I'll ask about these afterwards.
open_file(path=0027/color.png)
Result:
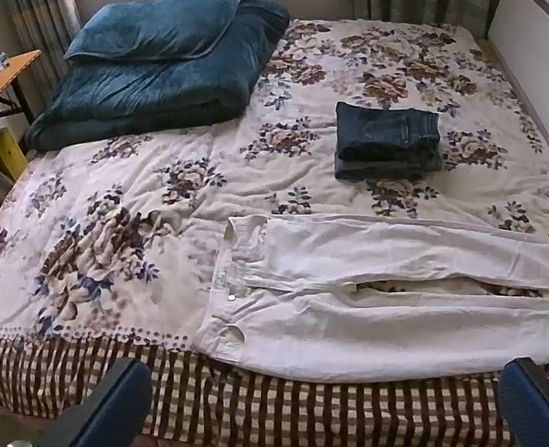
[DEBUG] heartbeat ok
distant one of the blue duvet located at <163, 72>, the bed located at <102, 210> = blue duvet
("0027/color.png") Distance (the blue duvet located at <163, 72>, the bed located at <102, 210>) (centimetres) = 55.6
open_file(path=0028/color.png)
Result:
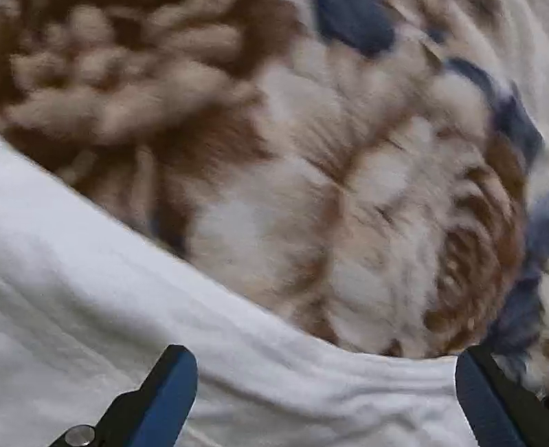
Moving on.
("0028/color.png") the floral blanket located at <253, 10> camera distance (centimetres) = 16.8
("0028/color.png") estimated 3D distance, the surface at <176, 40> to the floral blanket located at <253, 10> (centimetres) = 3.6
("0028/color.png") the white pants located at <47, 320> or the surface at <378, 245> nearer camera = white pants located at <47, 320>
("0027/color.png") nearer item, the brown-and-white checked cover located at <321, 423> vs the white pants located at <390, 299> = brown-and-white checked cover
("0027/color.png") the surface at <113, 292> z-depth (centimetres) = 93.3
